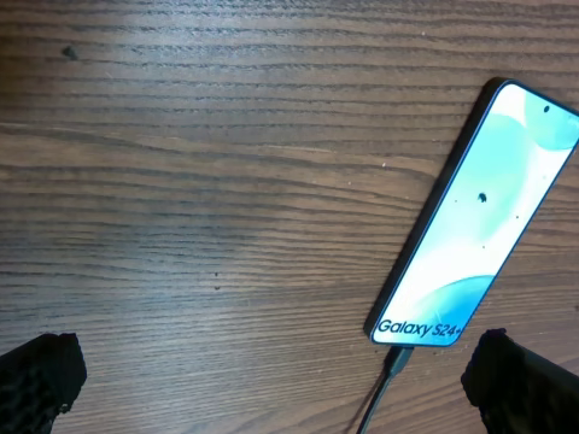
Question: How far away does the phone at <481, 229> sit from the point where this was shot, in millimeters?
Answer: 228 mm.

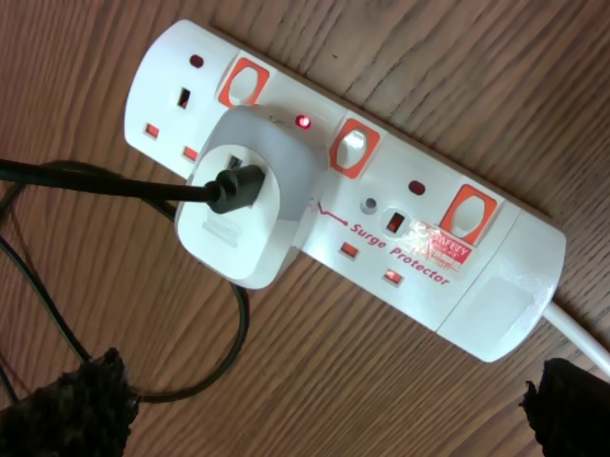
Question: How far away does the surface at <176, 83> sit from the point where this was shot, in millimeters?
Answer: 186 mm.

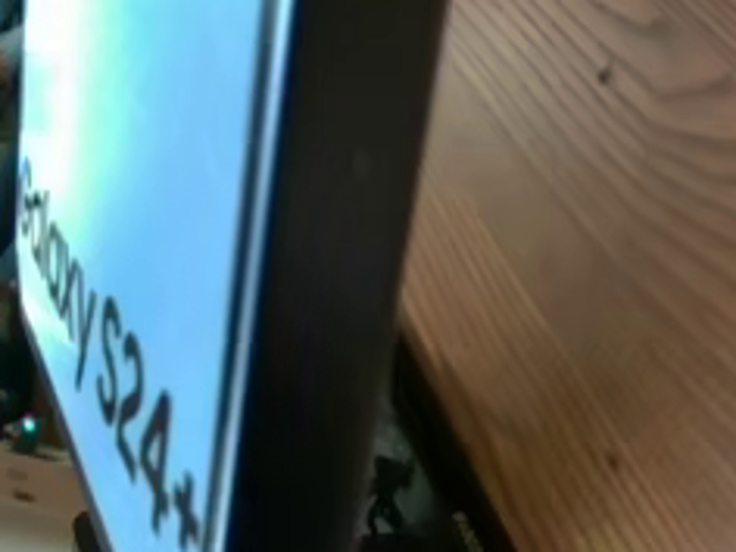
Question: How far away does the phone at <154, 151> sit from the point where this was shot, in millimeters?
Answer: 60 mm.

